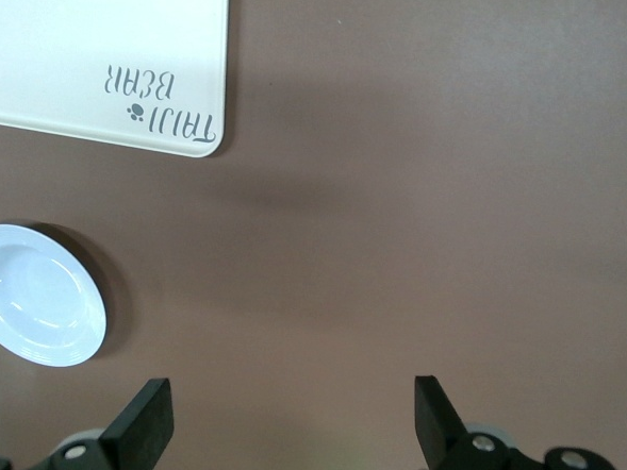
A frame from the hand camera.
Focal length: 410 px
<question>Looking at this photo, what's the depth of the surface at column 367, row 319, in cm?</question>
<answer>approx. 50.8 cm</answer>
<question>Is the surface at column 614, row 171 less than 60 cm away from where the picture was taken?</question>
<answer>yes</answer>
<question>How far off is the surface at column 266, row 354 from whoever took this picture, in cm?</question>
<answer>approx. 56.0 cm</answer>
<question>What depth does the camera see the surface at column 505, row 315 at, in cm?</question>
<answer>approx. 47.0 cm</answer>
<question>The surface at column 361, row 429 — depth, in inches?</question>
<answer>approx. 22.6 in</answer>
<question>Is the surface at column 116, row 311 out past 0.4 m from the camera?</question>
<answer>yes</answer>
